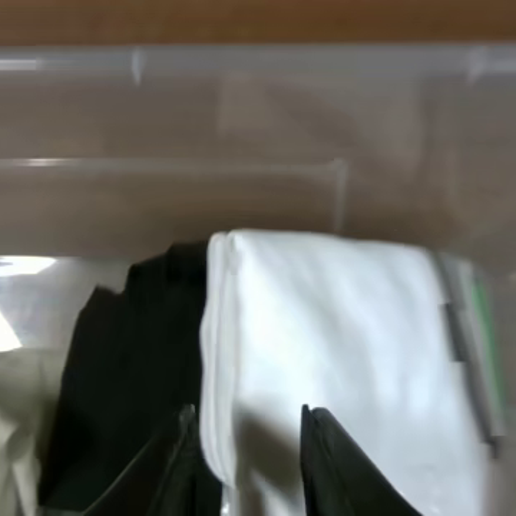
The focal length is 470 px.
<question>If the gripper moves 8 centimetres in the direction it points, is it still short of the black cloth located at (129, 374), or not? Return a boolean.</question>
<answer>false</answer>
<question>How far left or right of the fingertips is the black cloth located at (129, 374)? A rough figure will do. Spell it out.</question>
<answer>five centimetres to the left</answer>
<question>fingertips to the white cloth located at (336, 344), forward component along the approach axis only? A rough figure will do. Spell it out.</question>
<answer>five centimetres</answer>
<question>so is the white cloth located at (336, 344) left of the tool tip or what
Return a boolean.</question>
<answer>false</answer>
